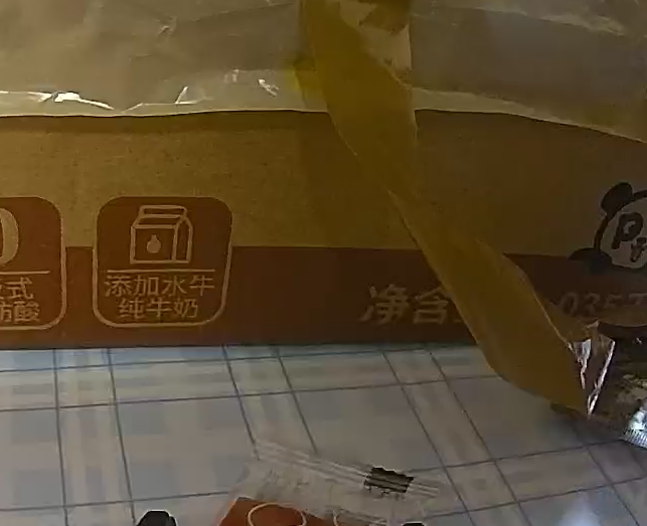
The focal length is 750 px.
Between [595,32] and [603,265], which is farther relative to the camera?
[603,265]

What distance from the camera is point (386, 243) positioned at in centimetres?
21.2

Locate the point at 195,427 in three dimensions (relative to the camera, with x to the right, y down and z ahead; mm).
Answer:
(-34, 44, 196)

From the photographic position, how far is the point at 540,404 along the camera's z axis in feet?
0.755

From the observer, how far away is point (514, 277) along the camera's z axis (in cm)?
16.9

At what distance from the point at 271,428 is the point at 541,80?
0.391 feet

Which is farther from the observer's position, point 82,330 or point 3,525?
point 82,330

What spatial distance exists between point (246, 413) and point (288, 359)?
28 millimetres

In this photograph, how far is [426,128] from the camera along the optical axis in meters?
0.189

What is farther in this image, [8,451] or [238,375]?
[238,375]

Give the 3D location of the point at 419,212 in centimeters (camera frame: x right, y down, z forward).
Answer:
(2.1, -1.1, 16.4)

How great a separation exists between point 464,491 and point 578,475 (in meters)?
0.039

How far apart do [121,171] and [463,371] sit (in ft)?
0.407

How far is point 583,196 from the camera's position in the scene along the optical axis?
218 millimetres

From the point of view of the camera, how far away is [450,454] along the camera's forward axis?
0.205m

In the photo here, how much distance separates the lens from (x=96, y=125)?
17.1cm

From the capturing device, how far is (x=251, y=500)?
0.582 ft
